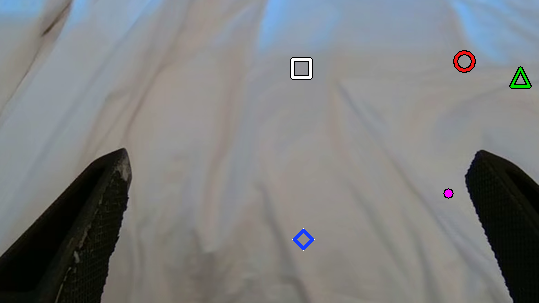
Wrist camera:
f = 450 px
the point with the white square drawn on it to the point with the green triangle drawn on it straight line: 280 millimeters
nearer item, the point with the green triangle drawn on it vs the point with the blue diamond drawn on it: the point with the blue diamond drawn on it
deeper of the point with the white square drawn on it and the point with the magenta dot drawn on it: the point with the white square drawn on it
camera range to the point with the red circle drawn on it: 616 millimeters
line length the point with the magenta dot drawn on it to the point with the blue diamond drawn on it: 162 millimeters
